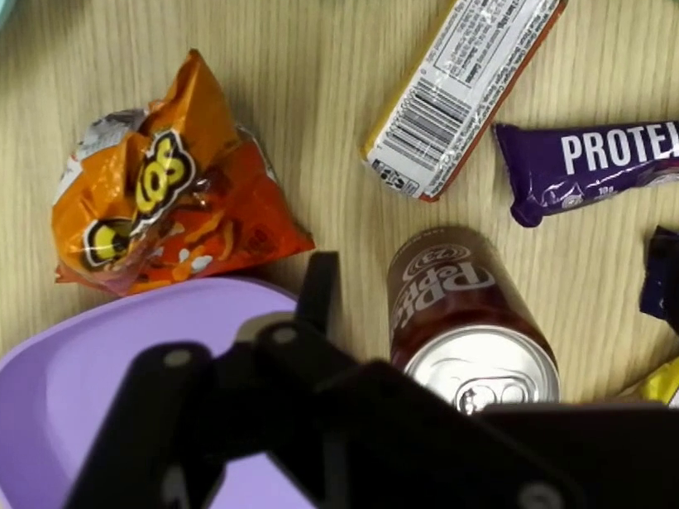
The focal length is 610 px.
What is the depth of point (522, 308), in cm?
21.3
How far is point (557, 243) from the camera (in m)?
0.293
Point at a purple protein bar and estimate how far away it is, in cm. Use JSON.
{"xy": [671, 152], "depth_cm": 26.0}
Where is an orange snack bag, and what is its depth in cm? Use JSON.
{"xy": [173, 203], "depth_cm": 22.5}
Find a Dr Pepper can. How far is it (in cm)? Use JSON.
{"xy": [451, 303], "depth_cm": 21.1}
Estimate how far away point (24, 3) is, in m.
0.263
